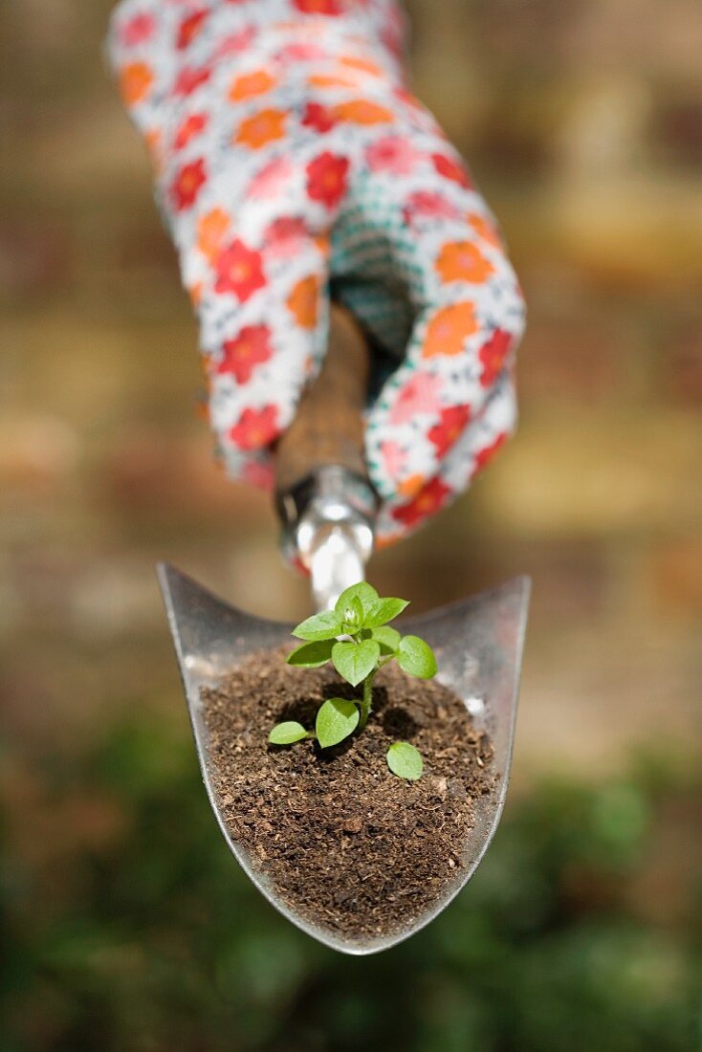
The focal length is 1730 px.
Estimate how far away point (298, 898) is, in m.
0.375
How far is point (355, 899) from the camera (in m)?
0.375
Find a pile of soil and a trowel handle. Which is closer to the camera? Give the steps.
Pile of soil: at (345, 793), depth ≈ 38.9 cm
Trowel handle: at (328, 469), depth ≈ 45.1 cm
Compare the depths: 38.9 < 45.1
Closer to the camera: pile of soil
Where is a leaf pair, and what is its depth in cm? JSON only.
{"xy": [350, 614], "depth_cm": 40.0}
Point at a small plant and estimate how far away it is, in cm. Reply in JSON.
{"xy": [357, 665], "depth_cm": 39.1}
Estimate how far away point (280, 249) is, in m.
0.484
